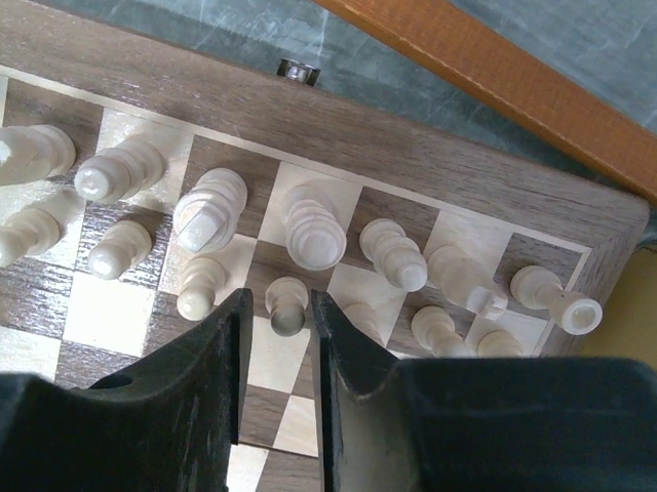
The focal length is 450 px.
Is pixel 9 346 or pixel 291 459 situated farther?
pixel 291 459

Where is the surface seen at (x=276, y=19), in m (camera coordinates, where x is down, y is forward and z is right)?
(-0.084, 0.164, -0.020)

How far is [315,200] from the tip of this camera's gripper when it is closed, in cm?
3.6

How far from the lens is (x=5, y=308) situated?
157 mm

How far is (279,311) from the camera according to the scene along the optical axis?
14.6 cm

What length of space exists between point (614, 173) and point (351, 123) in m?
0.101

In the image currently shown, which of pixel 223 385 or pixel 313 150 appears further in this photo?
pixel 313 150

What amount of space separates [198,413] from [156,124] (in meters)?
0.106

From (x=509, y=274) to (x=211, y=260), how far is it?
115 millimetres

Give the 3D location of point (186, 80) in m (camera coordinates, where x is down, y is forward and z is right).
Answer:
(-0.055, 0.143, -0.047)

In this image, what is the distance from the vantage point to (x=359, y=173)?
160mm

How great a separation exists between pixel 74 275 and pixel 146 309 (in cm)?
2.9

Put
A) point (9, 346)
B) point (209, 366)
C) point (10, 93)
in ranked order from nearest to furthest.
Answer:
point (209, 366) → point (10, 93) → point (9, 346)

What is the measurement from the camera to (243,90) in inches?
5.77

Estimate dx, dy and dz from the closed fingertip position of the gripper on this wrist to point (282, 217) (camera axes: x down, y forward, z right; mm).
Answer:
(-28, 10, -1)

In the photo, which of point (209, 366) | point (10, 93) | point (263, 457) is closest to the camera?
point (209, 366)

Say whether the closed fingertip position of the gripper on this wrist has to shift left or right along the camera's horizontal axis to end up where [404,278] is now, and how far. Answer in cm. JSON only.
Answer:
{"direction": "right", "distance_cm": 3.7}

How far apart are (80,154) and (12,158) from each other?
0.035 m

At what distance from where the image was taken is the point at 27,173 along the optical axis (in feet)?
0.397

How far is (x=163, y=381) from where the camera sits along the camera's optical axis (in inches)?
2.83

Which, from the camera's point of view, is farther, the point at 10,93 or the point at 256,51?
the point at 256,51

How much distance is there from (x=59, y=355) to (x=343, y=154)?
0.133m

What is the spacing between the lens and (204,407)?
0.262ft

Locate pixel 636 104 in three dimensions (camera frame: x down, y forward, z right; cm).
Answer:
(-5.9, 19.1, 12.7)

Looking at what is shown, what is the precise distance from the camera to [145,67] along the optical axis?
0.460ft

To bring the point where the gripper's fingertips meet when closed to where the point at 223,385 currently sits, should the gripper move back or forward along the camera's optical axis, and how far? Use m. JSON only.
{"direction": "back", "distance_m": 0.051}

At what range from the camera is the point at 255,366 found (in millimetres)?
177
